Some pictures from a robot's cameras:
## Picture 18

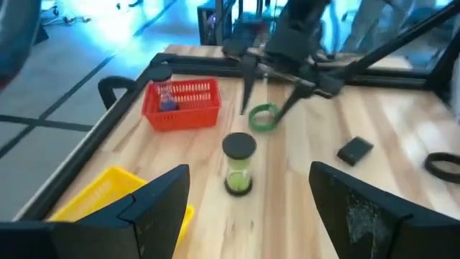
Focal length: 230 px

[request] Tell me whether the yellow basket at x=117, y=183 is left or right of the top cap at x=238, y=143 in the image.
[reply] left
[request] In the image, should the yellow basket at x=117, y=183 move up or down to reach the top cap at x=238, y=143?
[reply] up
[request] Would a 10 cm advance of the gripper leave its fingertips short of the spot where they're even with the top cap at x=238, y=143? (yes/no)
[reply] yes
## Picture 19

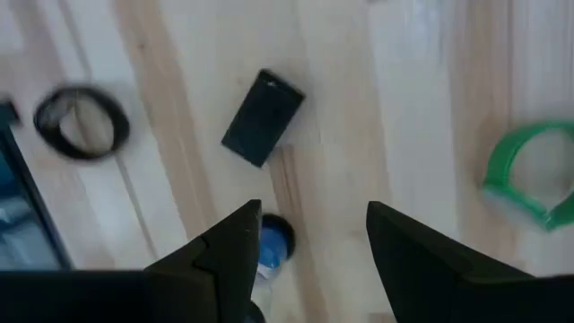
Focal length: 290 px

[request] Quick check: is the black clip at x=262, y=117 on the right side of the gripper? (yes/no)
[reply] no
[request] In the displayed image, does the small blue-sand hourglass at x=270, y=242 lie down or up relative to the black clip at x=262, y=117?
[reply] down
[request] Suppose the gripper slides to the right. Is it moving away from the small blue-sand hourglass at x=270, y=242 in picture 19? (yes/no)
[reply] yes
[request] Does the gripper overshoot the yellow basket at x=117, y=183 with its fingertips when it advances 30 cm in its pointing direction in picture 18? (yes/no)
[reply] yes
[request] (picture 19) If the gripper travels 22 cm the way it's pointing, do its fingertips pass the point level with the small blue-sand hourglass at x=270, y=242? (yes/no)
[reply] yes
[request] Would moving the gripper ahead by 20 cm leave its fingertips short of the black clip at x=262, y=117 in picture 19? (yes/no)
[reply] no
